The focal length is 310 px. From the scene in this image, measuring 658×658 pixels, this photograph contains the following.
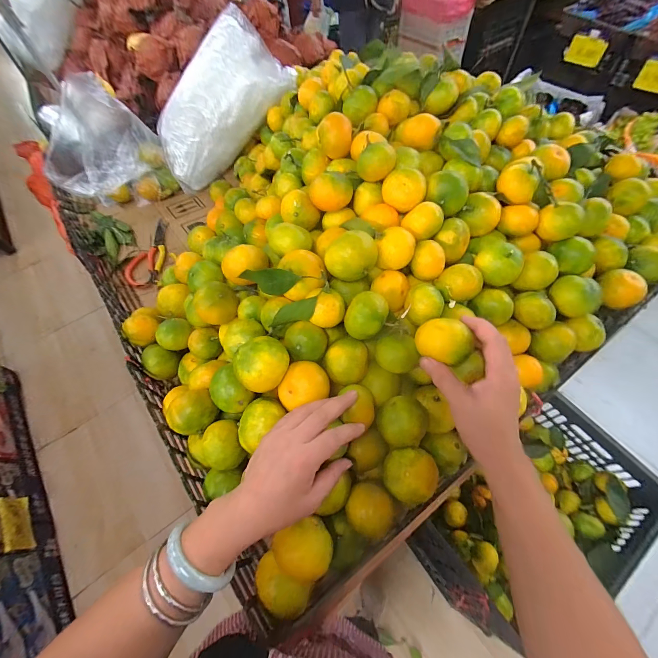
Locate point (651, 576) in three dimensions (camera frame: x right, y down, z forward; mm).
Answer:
(1241, 952, 1200)

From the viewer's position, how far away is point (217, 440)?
35.5 cm

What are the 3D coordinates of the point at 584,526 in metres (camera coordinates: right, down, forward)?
(0.623, 0.481, 0.761)

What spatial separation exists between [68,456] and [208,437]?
144.6 centimetres

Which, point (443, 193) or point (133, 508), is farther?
point (133, 508)

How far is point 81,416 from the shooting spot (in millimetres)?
1406

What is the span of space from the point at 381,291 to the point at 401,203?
0.411ft

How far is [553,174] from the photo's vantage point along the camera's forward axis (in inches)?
18.86

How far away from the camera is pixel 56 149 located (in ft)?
2.12

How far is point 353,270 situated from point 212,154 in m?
0.60

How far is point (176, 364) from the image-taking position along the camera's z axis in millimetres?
481

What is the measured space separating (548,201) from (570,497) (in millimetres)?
790

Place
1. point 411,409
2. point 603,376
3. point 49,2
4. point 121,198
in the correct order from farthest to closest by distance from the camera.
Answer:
1. point 603,376
2. point 49,2
3. point 121,198
4. point 411,409

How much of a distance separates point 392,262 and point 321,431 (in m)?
0.21

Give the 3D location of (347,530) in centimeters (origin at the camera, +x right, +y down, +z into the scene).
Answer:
(2.1, 22.3, 34.5)

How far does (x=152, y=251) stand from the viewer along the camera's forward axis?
25.59 inches

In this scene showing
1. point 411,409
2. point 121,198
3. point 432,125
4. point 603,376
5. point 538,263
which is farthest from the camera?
point 603,376

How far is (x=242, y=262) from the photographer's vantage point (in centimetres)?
41.4

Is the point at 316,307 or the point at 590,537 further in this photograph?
the point at 590,537

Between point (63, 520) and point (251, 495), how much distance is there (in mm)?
1513

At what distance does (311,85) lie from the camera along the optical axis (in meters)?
0.60

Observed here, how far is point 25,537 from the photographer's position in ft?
3.67

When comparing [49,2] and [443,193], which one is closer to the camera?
[443,193]
